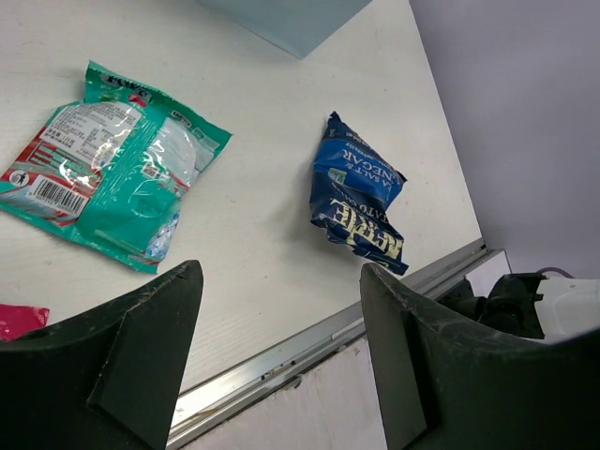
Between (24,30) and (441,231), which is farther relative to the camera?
(441,231)

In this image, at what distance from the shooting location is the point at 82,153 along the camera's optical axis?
278 millimetres

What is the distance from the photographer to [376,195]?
1.440 ft

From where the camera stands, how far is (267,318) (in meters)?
0.385

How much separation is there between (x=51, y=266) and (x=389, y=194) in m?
0.372

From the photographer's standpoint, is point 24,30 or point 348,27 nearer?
point 24,30

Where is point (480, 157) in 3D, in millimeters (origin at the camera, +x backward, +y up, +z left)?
(-763, 149, -391)

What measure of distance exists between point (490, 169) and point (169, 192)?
0.685 metres

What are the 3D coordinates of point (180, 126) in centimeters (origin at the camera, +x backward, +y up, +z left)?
(-33.2, 9.3, 10.2)

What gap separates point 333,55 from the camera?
21.51 inches

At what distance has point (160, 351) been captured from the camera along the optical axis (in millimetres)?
105

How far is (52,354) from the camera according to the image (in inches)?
2.34

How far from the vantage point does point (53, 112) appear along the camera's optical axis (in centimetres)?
29.4

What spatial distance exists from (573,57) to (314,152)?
51.7 cm

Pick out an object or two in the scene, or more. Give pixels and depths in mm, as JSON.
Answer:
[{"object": "teal-white pouch", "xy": [108, 164], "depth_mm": 286}, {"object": "metal rail", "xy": [281, 361], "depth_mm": 387}, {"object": "pink wrapper", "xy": [17, 321], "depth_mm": 248}, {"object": "blue chip bag", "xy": [356, 195], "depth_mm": 444}]

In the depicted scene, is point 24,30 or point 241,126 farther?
point 241,126

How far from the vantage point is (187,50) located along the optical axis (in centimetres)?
38.8

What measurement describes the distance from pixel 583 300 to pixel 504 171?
1.258 ft
